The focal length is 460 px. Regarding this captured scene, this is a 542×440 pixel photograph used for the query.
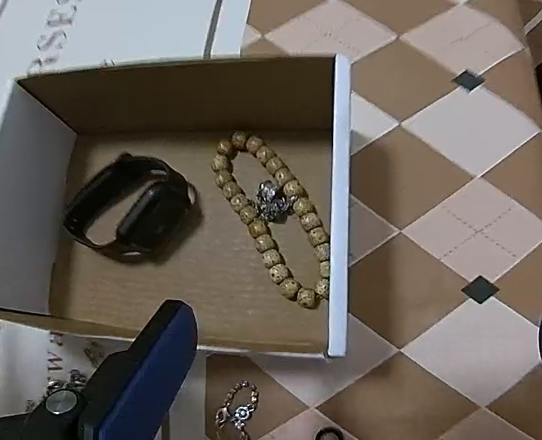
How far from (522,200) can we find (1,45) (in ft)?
1.329

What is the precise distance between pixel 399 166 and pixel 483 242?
6.0 cm

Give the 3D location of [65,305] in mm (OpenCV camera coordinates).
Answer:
(-123, 51, 248)

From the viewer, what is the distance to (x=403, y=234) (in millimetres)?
224

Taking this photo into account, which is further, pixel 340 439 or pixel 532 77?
pixel 532 77

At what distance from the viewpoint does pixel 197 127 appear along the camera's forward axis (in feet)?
0.826

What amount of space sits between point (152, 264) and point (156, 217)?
3.1cm

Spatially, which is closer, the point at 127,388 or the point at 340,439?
the point at 127,388

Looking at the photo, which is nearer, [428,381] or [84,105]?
[428,381]

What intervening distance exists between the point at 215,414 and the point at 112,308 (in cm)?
7.9

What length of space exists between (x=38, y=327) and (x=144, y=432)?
0.365 ft

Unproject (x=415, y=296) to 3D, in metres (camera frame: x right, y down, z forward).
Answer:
(0.070, 0.038, 0.215)

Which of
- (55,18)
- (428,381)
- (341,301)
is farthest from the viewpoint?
(55,18)

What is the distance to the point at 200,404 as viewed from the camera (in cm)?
22.2

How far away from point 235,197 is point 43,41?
0.717 feet

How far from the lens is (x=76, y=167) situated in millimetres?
268

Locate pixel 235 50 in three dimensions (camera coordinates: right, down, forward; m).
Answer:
(-0.025, -0.104, 0.270)

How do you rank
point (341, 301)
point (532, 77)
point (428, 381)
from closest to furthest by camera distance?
point (341, 301), point (428, 381), point (532, 77)

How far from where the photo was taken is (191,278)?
9.35 inches

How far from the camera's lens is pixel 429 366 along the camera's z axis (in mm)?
205

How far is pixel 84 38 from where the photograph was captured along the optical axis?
300 mm

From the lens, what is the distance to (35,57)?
30.6 cm

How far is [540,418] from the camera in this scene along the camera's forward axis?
7.29 inches
